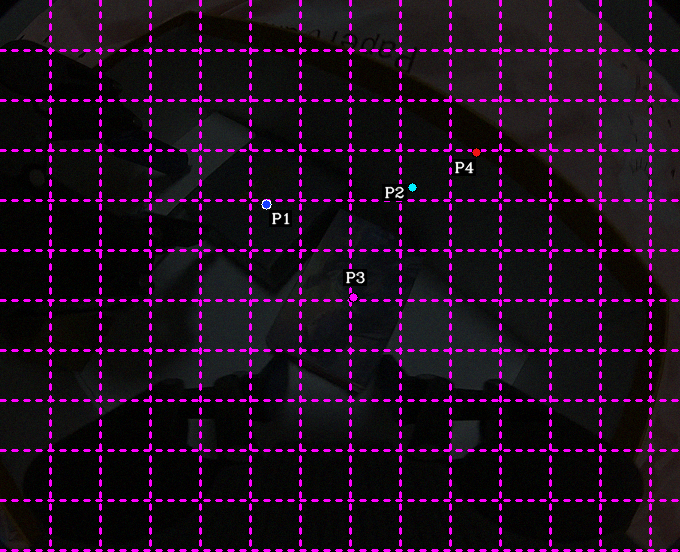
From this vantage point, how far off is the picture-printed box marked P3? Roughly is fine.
15 cm.

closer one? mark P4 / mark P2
Mark P4.

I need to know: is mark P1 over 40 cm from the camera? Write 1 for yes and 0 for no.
0

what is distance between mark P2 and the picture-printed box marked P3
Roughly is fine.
7 cm.

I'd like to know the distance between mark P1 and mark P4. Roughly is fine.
11 cm.

